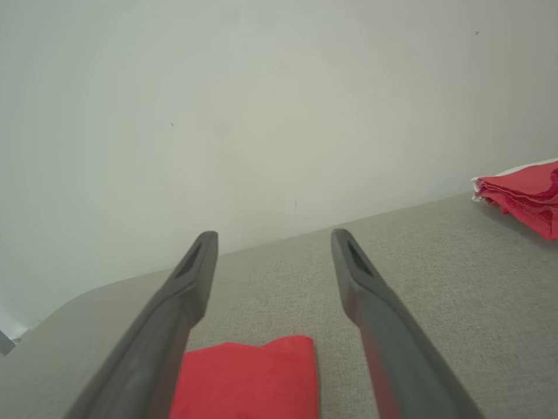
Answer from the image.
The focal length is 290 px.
Please tell me whether the red garment at (249, 378) or the spot at pixel (336, 184) is farther from the camera.
a) the spot at pixel (336, 184)
b) the red garment at (249, 378)
a) the spot at pixel (336, 184)

dist the red garment at (249, 378) to the spot at pixel (336, 184)?
a) 120 millimetres
b) 61 millimetres
c) 460 millimetres
d) 235 millimetres
c) 460 millimetres

Compare the depth of the spot at pixel (344, 194) and the spot at pixel (77, 340); which is closer to the camera?
a) the spot at pixel (77, 340)
b) the spot at pixel (344, 194)
a) the spot at pixel (77, 340)

What's the camera's distance to the spot at pixel (24, 251)?
a) 1683 millimetres
b) 844 millimetres
c) 3357 millimetres
b) 844 millimetres

Where along the depth axis is the spot at pixel (53, 206), counting from the camera?
a) 327 millimetres
b) 214 millimetres
c) 760 millimetres
d) 498 millimetres
c) 760 millimetres

How far back from the lens is the spot at pixel (209, 364)?
a) 249 millimetres
b) 126 millimetres
c) 177 millimetres
d) 90 millimetres
a) 249 millimetres

